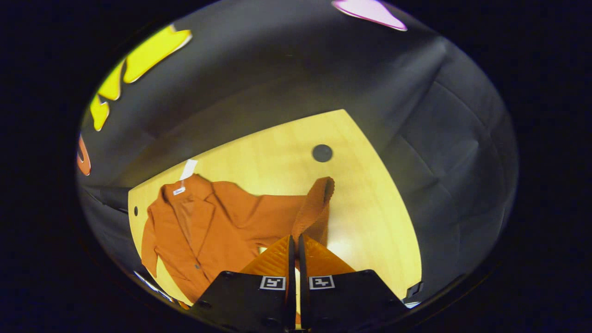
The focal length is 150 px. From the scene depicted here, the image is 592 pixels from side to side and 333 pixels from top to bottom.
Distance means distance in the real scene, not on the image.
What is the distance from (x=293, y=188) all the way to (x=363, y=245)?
0.728 feet

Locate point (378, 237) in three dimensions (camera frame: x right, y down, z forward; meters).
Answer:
(0.185, 0.174, 0.267)

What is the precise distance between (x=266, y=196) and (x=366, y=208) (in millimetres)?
236

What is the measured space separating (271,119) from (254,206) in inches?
10.28

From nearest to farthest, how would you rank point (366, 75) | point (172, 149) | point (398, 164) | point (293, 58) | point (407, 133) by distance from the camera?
point (293, 58) → point (366, 75) → point (172, 149) → point (407, 133) → point (398, 164)

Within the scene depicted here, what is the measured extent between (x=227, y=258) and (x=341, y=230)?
0.277 m

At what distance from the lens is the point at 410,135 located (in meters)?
0.487

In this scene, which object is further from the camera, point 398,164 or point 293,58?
point 398,164

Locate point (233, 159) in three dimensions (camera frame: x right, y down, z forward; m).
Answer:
(-0.182, -0.036, 0.399)

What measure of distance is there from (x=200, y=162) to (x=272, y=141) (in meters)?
0.251

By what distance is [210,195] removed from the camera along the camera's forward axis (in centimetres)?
33.6

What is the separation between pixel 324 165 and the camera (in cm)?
36.2

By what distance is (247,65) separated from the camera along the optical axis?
7.42 inches

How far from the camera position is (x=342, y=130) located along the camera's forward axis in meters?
0.403

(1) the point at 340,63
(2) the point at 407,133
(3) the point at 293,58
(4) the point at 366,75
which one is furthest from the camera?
(2) the point at 407,133

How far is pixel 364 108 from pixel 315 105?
17.6 centimetres

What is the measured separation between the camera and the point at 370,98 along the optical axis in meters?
0.368

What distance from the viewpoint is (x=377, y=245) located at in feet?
0.848

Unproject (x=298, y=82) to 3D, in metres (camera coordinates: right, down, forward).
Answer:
(0.003, -0.215, 0.271)

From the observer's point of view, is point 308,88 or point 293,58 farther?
point 308,88

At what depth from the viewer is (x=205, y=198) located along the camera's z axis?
13.11 inches

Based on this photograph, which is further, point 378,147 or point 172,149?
point 378,147

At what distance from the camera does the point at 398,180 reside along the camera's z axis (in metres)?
0.666
